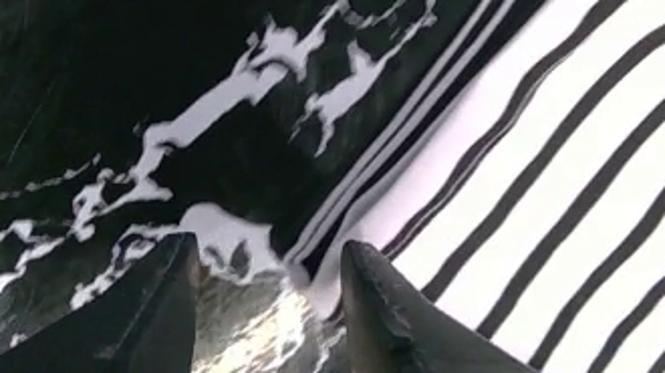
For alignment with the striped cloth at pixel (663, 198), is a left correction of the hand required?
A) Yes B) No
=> B) No
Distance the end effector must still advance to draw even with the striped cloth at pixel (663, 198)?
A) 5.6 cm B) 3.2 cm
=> B) 3.2 cm
